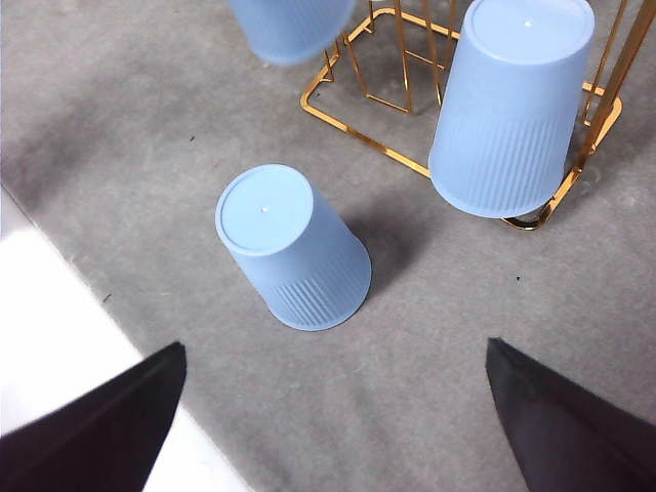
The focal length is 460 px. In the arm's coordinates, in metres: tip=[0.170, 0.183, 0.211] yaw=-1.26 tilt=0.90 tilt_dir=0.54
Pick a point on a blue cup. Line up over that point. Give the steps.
Blue cup: at (497, 156)
Spot straight below the gripper: (418, 434)
Offset right in the picture ~ 0.061 m
Offset up in the picture ~ 0.125 m
Picture right, in the arm's axes = (cos(yaw), sin(yaw)) = (cos(-1.26), sin(-1.26)) = (0.306, -0.952)
Picture up, in the arm's axes = (-sin(yaw), cos(yaw)) = (0.952, 0.306)
Move = offset right * picture right + offset up * picture up = 0.061 * (0.306, -0.952) + 0.125 * (0.952, 0.306) = (0.138, -0.020) m
Target = tip + move = (0.170, 0.183) + (0.138, -0.020) = (0.308, 0.163) m
Distance to move = sqrt(0.138**2 + (-0.020)**2) = 0.139 m
Lined up to begin with (within 0.02 m)? 0.139 >= 0.02, so no
